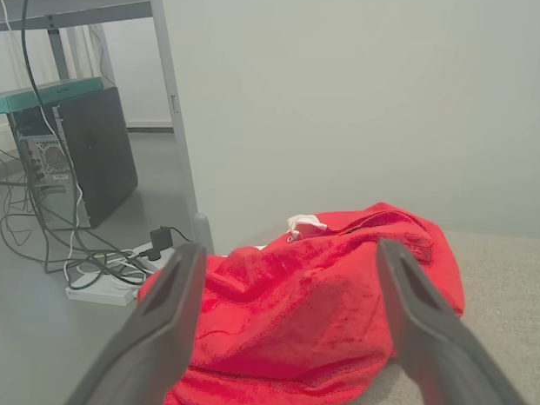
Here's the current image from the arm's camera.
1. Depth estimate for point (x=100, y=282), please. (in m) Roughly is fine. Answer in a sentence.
From the viewpoint of this photo, point (x=100, y=282) is 1.22 m away.
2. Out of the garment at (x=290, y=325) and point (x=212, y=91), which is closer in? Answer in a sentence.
Comparing how far the garment at (x=290, y=325) and point (x=212, y=91) are from the camera, the nearer is the garment at (x=290, y=325).
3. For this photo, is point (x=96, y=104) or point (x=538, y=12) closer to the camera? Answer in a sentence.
Out of point (x=96, y=104) and point (x=538, y=12), closest to the camera is point (x=538, y=12).
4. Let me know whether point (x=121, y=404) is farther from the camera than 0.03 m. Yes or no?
Yes.
